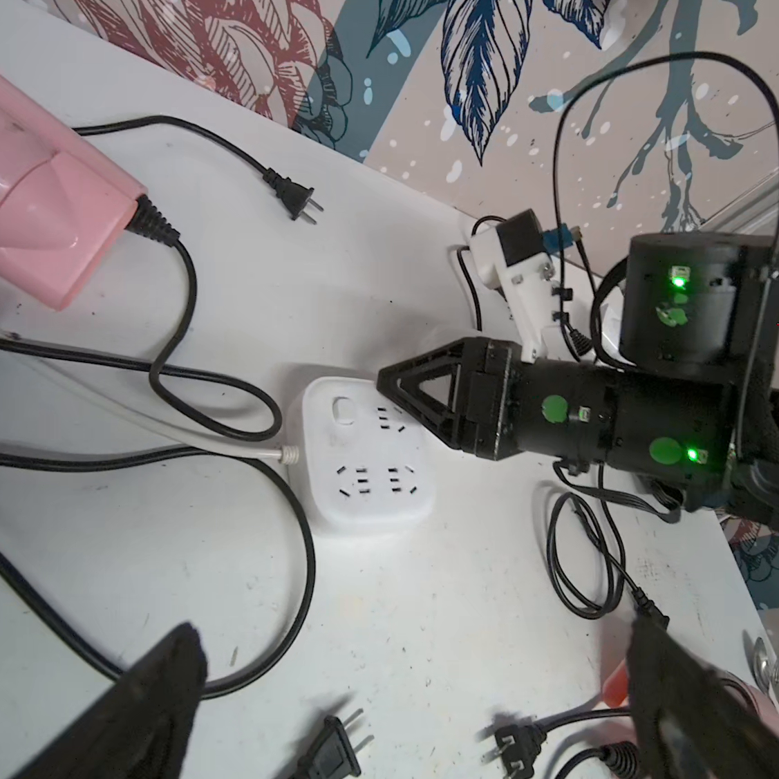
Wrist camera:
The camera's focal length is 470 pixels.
From the camera's view, which side of the gripper, right or left, is opposite the side the black plug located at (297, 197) is on?
Options: right | left
Answer:
right
Suppose a haze effect is added that grows stronger toward the bottom of the picture; which of the white power strip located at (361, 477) or the black plug looks hazier?
Options: the white power strip | the black plug
Answer:
the white power strip
Treating the picture as a map oriented with south at the top, which is further south: the black plug or the white power strip?
Options: the black plug | the white power strip
Answer:
the black plug
